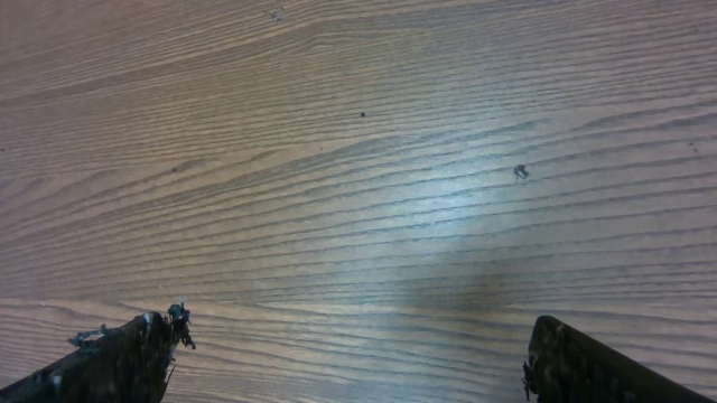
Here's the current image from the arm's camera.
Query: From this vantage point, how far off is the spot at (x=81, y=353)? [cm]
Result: The camera is 6.8 cm from the spot at (x=81, y=353).
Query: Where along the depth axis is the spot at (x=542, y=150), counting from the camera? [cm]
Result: Maybe 23.5 cm.
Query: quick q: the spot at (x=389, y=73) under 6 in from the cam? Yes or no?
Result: No
